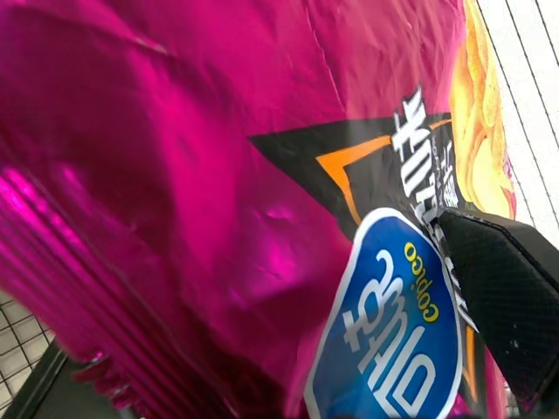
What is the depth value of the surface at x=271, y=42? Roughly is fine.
69 millimeters.
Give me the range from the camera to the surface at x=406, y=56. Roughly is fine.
94 millimeters.
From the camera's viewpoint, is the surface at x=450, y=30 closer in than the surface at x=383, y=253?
No.
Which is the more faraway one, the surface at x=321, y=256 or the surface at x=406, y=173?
The surface at x=406, y=173.
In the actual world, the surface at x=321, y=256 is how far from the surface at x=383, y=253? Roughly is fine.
19 millimeters.
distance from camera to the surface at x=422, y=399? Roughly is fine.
83 millimeters.
